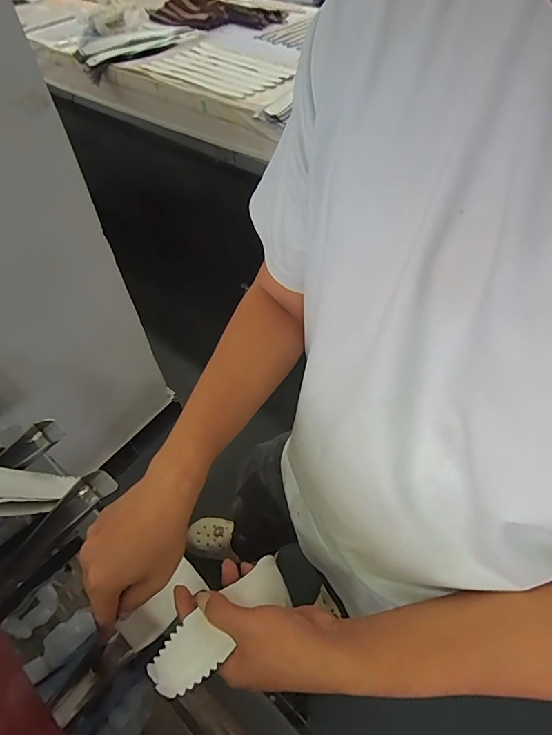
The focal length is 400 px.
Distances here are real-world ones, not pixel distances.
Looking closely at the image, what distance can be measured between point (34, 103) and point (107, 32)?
4.555ft

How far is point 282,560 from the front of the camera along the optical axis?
1.109 m

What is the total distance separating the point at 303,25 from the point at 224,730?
2409 mm

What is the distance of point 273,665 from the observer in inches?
11.82

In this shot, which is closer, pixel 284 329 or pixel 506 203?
pixel 506 203

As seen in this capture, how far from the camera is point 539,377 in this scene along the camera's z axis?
0.189 meters

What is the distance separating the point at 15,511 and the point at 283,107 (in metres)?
1.352

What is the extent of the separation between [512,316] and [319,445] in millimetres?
208

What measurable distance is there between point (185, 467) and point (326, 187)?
0.244m

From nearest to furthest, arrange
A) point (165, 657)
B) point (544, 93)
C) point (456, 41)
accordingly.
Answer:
point (544, 93)
point (456, 41)
point (165, 657)

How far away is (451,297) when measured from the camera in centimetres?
20.9

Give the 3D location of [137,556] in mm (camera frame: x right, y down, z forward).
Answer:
(-108, 148, 316)

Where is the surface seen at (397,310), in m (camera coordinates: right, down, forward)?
(0.070, -0.033, 0.233)

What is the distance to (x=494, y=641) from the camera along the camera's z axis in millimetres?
291

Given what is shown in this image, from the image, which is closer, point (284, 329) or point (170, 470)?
point (170, 470)

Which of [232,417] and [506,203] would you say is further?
[232,417]

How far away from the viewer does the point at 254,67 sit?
5.084ft

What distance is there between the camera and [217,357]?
0.399 meters

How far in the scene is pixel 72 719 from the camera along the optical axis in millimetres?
340

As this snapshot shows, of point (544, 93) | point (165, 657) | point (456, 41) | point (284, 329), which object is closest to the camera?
point (544, 93)

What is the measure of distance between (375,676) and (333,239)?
313 millimetres

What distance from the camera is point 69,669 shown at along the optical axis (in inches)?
14.22

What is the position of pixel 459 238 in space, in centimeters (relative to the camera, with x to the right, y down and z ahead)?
(9.0, -6.3, 19.9)
